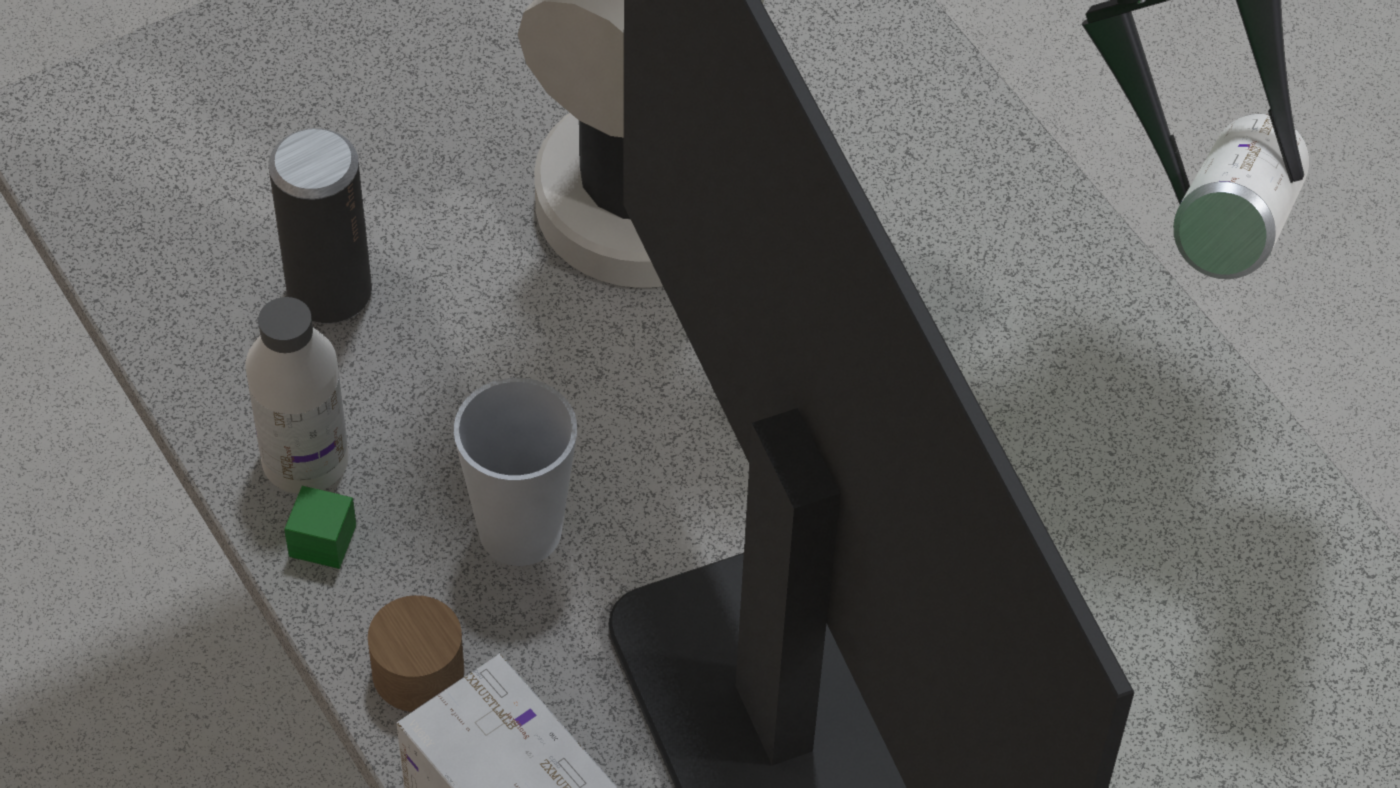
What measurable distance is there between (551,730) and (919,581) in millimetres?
308

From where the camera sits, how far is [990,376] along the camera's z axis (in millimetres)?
1968

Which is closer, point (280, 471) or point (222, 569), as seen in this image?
point (280, 471)

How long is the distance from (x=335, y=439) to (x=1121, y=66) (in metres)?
0.517

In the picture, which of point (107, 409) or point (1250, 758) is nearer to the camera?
point (1250, 758)

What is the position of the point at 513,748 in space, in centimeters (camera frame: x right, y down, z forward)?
(-10.1, 19.2, 172.5)

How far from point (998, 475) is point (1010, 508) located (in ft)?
0.049

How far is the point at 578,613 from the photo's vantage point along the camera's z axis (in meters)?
1.866

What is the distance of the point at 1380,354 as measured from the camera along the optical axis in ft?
9.084

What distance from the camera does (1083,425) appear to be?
194.8 centimetres

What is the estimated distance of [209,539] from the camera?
2637mm

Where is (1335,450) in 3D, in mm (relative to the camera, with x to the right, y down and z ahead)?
(540, 48, 2711)

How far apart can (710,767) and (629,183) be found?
0.335 meters

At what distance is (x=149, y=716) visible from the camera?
2.543 metres

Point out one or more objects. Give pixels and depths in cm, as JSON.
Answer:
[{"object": "cup", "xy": [517, 445], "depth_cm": 186.9}, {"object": "cylinder", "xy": [415, 651], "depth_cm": 180.2}]

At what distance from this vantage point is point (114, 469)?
2.674 m

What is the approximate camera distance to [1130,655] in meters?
1.857

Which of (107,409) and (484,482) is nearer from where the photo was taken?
(484,482)
